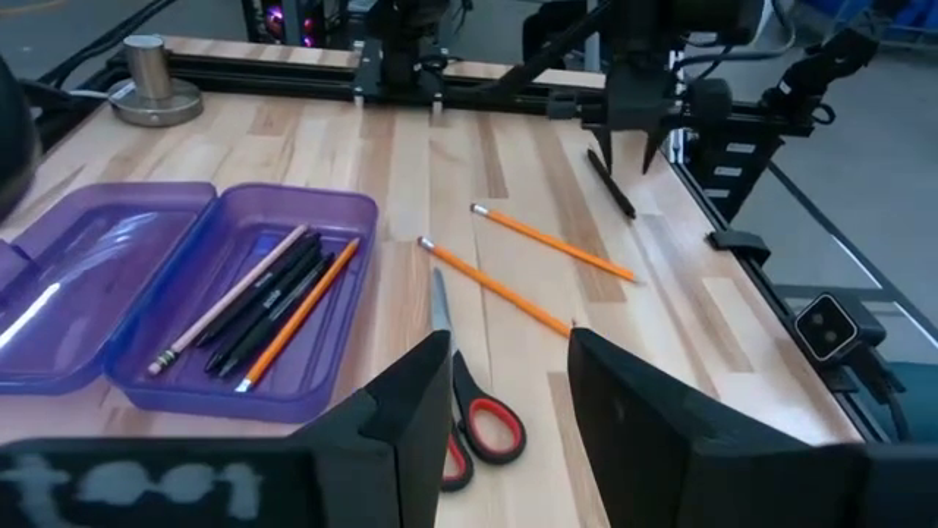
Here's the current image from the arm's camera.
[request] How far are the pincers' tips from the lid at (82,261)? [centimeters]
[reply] 43.5
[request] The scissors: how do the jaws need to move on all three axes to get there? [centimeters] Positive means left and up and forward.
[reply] (0.7, -14.2, 17.8)
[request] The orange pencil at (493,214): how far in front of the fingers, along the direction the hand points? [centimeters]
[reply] 38.8
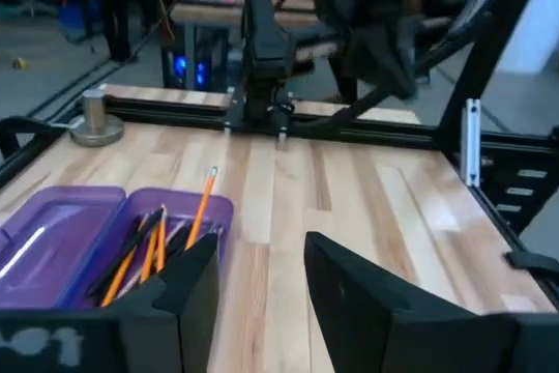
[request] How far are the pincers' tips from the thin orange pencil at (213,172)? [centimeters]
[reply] 35.7
